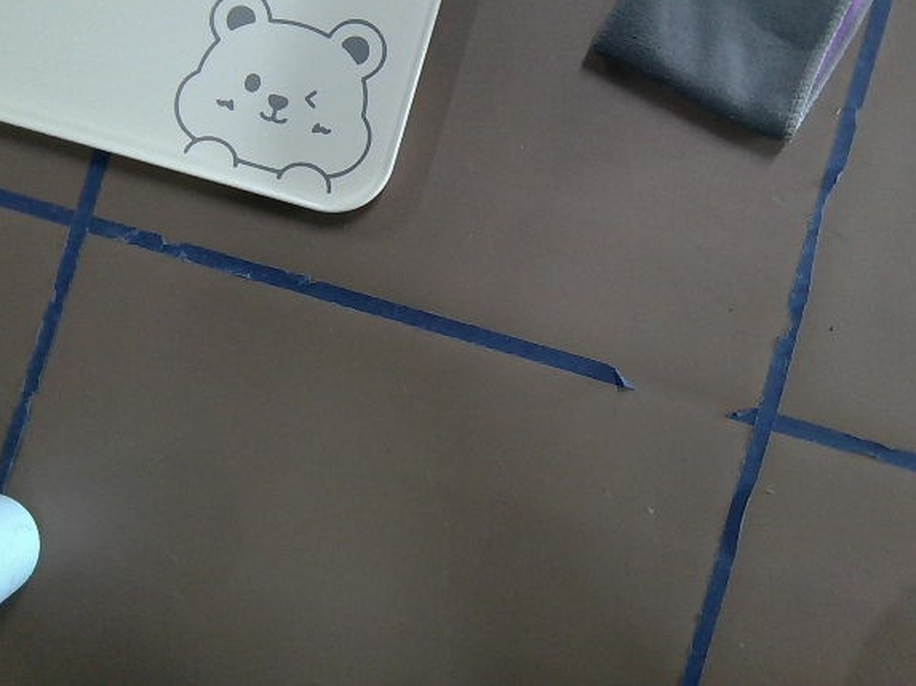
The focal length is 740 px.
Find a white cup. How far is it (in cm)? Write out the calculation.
Position in the image: (5, 533)
Endpoints: (5, 496), (5, 598)
Size in pixels = 598 - 496 = 102 px
Physical size ≈ 5.3 cm
Distance = focal length * physical size / size in pixels = 740 * 5.3 / 102 = 38.5 cm
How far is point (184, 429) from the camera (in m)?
0.410
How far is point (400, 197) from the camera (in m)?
0.412
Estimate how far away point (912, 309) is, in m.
0.403
